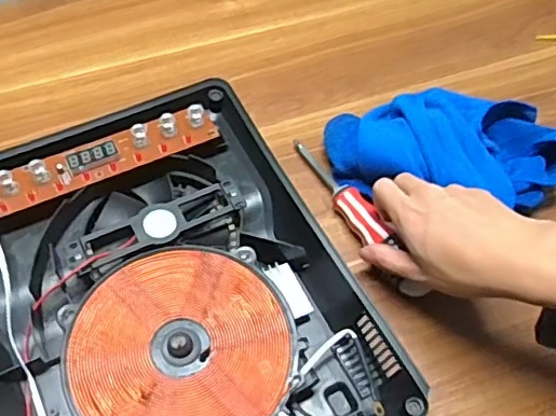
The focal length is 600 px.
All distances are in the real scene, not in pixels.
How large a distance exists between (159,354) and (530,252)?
10.05 inches

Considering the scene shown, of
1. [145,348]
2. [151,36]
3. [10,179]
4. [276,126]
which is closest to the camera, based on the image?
[145,348]

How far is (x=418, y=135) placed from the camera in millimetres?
520

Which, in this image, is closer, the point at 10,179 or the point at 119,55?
the point at 10,179

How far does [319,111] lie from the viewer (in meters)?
0.600

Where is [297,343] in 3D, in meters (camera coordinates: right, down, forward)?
(0.014, 0.095, 0.418)

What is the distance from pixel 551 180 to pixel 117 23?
1.537 feet

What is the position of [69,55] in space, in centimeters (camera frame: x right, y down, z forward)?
(-21.4, -15.7, 62.4)

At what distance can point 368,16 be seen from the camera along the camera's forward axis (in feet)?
2.238

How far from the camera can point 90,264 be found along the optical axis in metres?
0.447

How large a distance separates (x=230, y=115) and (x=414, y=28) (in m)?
0.267

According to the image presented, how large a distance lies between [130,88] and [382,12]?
296 mm

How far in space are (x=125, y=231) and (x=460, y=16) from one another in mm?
465

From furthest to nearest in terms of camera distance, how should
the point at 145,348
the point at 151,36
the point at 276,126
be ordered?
the point at 151,36 → the point at 276,126 → the point at 145,348

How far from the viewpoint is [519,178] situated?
1.741 ft

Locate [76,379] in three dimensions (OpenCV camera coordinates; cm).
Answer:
(-13.4, 11.4, 39.3)

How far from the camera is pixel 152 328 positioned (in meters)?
0.418

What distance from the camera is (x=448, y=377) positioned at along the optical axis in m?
0.464

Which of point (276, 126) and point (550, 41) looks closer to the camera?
point (276, 126)

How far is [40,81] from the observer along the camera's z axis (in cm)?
60.5

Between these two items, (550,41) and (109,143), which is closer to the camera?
(109,143)

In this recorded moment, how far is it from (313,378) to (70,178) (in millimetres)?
246

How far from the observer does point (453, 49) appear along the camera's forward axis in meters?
0.676
